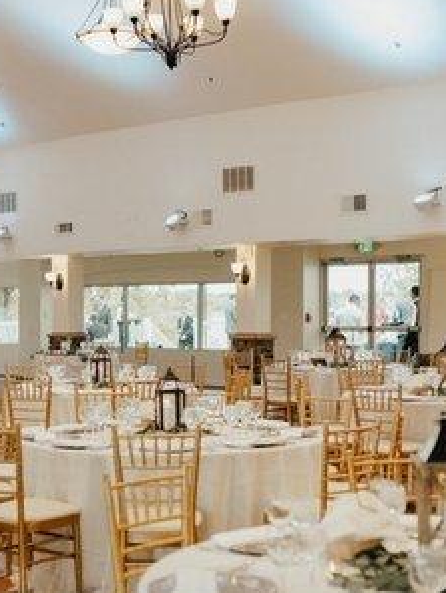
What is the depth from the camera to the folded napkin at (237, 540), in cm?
328.5
